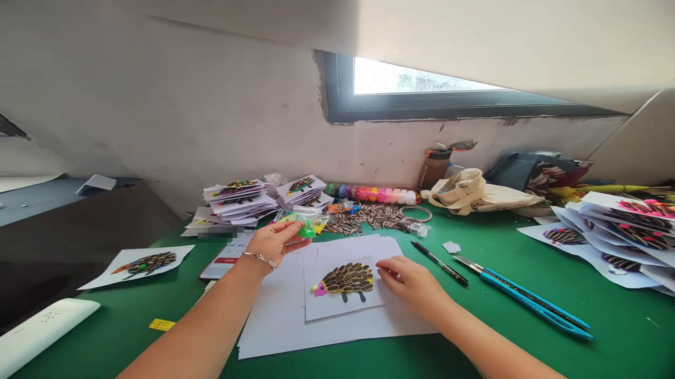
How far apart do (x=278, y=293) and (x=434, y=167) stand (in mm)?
604

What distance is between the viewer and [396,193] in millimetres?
540

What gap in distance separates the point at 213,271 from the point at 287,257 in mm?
144

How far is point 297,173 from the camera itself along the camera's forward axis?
2.026 ft

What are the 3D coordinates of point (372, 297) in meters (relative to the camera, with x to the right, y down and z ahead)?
(0.064, 0.246, 0.282)

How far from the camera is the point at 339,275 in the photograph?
31.4 cm

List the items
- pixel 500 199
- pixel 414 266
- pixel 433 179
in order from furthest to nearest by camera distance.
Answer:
pixel 433 179
pixel 500 199
pixel 414 266

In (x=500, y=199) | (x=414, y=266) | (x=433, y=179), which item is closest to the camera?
(x=414, y=266)

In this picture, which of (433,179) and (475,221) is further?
(433,179)

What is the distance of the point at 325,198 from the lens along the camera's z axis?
57.5 centimetres

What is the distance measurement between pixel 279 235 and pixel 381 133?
0.49 m

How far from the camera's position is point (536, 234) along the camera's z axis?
417 millimetres

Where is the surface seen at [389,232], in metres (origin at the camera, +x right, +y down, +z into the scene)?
(0.144, 0.153, 0.437)

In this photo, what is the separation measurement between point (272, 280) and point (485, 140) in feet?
2.57

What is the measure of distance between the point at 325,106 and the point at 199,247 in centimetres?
74.7

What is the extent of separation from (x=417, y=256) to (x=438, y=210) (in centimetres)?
24.2

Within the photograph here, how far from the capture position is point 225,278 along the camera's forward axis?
221mm

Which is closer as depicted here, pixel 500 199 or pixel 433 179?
pixel 500 199

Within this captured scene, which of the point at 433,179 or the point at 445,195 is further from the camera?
the point at 433,179

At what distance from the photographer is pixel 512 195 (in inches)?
17.53

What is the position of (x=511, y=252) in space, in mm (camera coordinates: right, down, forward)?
(390, 186, 363)

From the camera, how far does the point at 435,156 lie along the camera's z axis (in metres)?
0.53

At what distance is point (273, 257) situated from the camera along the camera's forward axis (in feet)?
0.84
